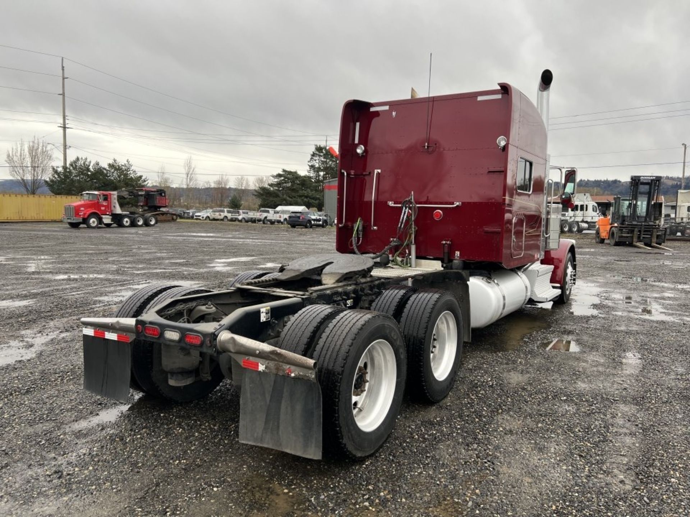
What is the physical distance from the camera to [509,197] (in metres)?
5.84

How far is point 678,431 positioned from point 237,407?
353 centimetres

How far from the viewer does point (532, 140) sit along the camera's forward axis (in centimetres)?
655

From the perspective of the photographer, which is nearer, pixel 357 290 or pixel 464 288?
pixel 357 290

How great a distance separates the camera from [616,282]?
40.0 feet

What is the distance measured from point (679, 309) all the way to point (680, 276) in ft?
19.8

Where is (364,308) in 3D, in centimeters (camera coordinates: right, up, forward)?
(19, -49, 470)

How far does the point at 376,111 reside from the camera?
6.50m

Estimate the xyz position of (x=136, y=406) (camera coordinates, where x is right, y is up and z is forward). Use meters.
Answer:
(-1.76, -1.25, 4.08)

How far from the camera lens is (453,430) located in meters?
3.73

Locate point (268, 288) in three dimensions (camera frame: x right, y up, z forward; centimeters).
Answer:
(-70, -28, 445)

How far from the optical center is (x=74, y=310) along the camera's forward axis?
25.7 feet

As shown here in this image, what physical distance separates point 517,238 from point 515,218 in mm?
334

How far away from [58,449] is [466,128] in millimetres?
5198

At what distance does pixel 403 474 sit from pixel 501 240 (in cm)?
347

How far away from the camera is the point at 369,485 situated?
2963mm

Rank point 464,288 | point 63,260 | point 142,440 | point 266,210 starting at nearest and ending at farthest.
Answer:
point 142,440 → point 464,288 → point 63,260 → point 266,210

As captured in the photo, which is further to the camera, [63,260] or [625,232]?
[625,232]

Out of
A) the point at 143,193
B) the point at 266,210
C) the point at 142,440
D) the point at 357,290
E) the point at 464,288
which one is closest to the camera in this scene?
the point at 142,440

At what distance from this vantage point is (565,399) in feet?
14.5

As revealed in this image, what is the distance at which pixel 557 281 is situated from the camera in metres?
8.78

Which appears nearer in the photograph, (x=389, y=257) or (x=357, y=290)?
(x=357, y=290)

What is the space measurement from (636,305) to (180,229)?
111ft
